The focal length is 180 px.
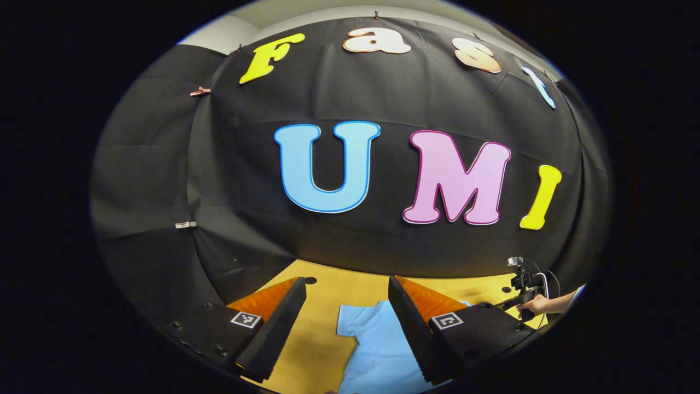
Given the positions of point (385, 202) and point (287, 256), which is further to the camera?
point (287, 256)

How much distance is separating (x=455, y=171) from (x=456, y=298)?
1.748ft

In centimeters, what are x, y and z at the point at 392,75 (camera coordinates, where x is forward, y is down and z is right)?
(38.8, -42.5, 11.5)

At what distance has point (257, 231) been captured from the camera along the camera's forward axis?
677 mm

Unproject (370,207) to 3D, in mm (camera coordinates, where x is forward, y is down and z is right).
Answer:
(535, 23, 51)

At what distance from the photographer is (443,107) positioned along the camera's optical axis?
1.274ft

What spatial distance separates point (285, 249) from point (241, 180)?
384 millimetres

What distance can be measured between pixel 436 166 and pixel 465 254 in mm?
405

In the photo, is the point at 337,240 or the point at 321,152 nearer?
the point at 321,152

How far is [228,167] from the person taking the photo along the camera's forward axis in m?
0.582

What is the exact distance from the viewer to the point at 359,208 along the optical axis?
1.784 ft

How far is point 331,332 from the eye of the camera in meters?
0.362

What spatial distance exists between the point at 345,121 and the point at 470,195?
0.445m

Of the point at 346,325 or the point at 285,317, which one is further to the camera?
the point at 346,325

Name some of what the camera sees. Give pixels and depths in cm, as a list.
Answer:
- black cloth wall (350,241): 61.1 cm

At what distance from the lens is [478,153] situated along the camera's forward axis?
1.324 ft

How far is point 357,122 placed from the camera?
17.49 inches

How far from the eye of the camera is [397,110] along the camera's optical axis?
16.53 inches
